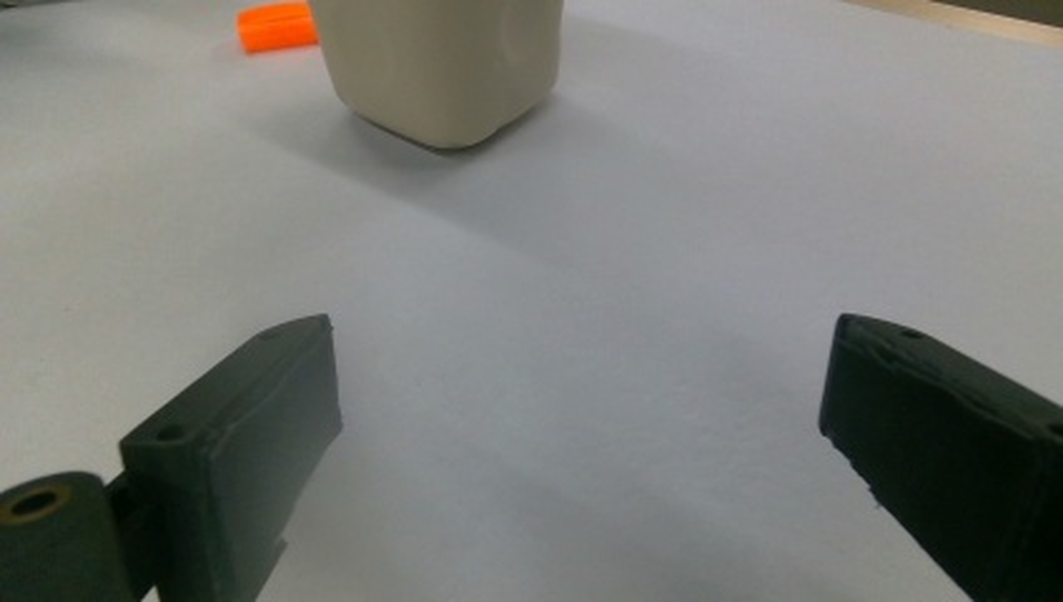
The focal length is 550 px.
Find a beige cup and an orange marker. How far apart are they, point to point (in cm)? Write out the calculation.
Beige cup: pixel (439, 63), depth ≈ 19.0 cm
Orange marker: pixel (274, 26), depth ≈ 28.0 cm
Offset across the image ≈ 11.7 cm
Depth offset = 28.0 - 19.0 = 9.0 cm
Total distance = √(offset across the image² + depth offset²) = √(11.7² + 9.0²) = 14.8 cm
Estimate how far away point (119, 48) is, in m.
0.29
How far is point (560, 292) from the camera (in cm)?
17.6
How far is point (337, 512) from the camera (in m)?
0.13
